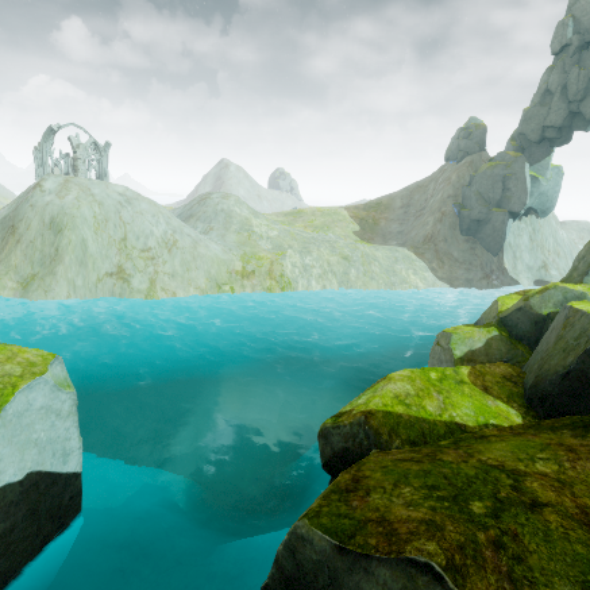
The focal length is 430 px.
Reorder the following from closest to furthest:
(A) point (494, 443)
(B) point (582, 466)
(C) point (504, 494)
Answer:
(C) point (504, 494) → (B) point (582, 466) → (A) point (494, 443)

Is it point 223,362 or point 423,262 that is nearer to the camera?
point 223,362

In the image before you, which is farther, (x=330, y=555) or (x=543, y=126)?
(x=543, y=126)

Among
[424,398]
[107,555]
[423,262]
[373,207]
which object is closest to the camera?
[424,398]

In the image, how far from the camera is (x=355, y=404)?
1017 cm

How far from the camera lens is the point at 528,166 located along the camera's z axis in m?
52.2

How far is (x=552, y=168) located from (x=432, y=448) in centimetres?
5735

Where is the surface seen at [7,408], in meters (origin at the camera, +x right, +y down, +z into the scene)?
(-5.89, 2.33, 8.33)

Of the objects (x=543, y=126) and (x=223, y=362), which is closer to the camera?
(x=223, y=362)

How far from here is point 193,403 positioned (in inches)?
1133

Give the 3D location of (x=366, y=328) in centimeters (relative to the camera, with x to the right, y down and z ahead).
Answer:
(616, 305, 3846)

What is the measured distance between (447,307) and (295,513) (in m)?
33.1

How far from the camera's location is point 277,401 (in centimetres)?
3030

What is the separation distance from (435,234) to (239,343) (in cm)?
3001

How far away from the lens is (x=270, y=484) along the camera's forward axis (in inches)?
791

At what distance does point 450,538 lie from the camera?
16.1 feet

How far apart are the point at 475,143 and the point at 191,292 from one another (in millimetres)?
42661

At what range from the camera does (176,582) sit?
11.7m

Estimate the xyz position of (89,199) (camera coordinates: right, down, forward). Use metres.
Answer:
(-16.21, -7.50, 33.20)

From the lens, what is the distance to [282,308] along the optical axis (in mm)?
38095

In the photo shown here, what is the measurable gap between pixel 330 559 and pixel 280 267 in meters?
35.6

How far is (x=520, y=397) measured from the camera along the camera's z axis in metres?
11.4

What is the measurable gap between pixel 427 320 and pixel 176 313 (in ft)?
78.4
